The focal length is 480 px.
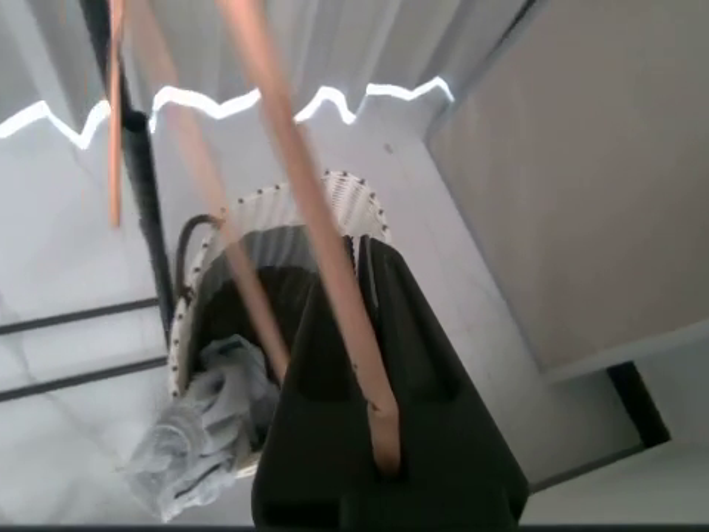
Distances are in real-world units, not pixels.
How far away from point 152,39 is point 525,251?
106.6 centimetres

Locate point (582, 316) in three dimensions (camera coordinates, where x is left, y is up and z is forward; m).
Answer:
(-0.553, -0.124, 1.199)

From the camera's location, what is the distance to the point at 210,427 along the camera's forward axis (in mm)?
598

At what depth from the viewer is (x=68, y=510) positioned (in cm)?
89.7

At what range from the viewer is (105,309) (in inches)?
41.79

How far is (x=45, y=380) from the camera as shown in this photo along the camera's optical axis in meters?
0.97

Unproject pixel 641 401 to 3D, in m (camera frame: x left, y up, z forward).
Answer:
(-0.769, -0.363, 1.326)

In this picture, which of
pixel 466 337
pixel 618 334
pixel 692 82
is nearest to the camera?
pixel 692 82

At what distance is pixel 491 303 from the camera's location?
138.6 centimetres

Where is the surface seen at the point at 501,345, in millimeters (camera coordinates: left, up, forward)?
(-401, -217, 1342)

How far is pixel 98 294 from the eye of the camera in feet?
3.52

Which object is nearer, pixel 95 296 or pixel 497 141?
pixel 95 296

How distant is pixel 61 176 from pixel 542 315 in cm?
130.6

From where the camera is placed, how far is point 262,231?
92.0 centimetres

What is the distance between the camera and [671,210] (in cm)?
99.0

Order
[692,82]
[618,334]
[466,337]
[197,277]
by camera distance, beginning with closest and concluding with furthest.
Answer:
[197,277], [692,82], [618,334], [466,337]

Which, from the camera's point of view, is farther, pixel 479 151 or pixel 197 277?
pixel 479 151

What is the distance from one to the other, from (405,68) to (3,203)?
117.3 centimetres

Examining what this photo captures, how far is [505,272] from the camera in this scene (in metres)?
1.38

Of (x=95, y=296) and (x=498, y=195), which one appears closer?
(x=95, y=296)

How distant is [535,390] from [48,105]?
1479 millimetres

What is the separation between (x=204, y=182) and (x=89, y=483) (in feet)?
2.52

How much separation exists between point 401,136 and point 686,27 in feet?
2.55
